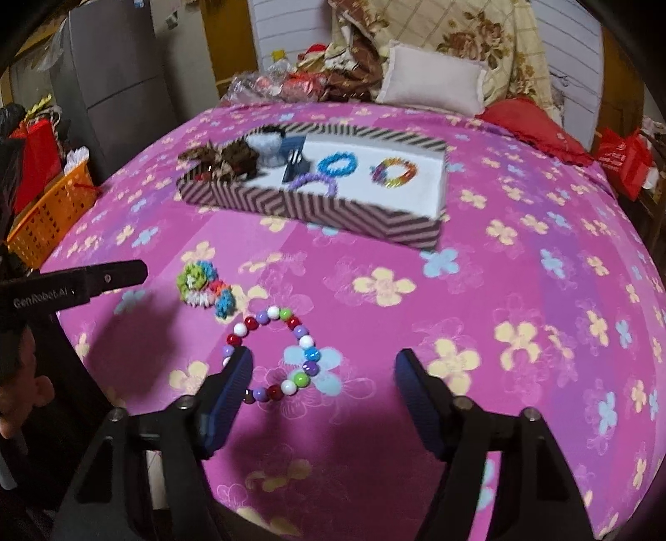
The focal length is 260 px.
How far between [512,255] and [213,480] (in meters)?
0.309

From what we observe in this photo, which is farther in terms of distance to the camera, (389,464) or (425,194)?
(425,194)

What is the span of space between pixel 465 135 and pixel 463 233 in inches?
15.73

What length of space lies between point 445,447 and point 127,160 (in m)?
1.564

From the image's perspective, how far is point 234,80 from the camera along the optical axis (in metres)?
0.712

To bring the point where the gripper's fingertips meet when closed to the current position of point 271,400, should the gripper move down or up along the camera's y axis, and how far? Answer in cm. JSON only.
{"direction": "down", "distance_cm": 3.6}

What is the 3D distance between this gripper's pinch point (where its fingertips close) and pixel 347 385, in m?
0.035

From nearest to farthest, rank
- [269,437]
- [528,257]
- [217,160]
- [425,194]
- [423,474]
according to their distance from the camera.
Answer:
[423,474] < [269,437] < [528,257] < [425,194] < [217,160]

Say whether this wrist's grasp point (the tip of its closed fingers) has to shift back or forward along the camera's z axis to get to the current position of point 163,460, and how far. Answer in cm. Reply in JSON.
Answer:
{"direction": "back", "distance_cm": 8.2}

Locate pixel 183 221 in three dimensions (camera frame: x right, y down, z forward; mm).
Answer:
(-177, -82, 287)

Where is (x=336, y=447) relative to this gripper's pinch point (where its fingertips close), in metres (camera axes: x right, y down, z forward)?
(0.008, 0.056, -0.006)

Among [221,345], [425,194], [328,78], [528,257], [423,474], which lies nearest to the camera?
[423,474]

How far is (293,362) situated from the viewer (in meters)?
0.161

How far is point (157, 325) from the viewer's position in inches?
7.42

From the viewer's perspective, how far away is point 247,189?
244 millimetres

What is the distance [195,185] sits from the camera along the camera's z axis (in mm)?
273

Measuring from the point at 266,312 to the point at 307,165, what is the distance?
24.2cm

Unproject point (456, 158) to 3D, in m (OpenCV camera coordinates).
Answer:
(0.227, -0.212, 0.346)

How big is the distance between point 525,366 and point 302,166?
1.095 feet

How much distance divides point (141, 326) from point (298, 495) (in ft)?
0.622

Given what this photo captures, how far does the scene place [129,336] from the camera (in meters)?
0.183

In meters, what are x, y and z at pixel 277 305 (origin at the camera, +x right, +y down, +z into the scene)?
(-0.033, 0.016, 0.192)

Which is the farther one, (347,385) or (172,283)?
(172,283)

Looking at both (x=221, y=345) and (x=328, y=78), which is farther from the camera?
(x=328, y=78)

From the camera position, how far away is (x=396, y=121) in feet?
1.451

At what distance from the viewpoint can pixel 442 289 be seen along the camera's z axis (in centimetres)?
18.6

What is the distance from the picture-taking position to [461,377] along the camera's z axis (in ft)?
0.460
